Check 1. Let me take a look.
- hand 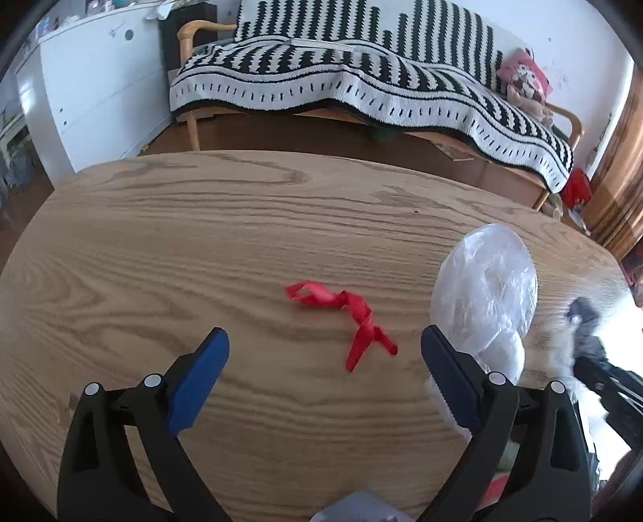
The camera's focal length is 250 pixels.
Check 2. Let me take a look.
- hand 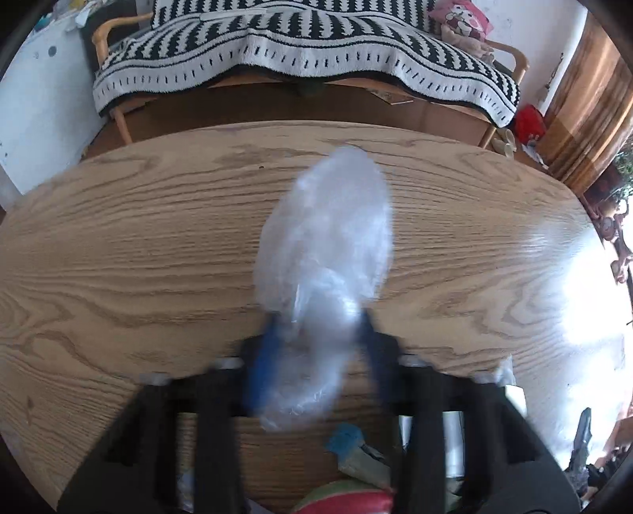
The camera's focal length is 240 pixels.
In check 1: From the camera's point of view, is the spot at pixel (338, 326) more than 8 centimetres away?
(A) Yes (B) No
(A) Yes
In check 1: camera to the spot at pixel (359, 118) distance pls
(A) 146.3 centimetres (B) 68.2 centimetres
(B) 68.2 centimetres
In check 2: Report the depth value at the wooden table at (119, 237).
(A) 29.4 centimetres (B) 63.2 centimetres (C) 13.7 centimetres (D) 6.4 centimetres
(C) 13.7 centimetres
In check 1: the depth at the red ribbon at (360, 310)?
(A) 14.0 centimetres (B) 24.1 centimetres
(A) 14.0 centimetres
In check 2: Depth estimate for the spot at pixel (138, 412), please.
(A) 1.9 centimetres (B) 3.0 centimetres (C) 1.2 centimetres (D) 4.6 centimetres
(D) 4.6 centimetres
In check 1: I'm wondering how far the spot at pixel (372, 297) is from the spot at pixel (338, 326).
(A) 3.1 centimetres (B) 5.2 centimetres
(A) 3.1 centimetres
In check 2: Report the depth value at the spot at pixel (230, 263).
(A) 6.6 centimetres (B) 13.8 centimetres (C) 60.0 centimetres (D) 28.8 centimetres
(B) 13.8 centimetres
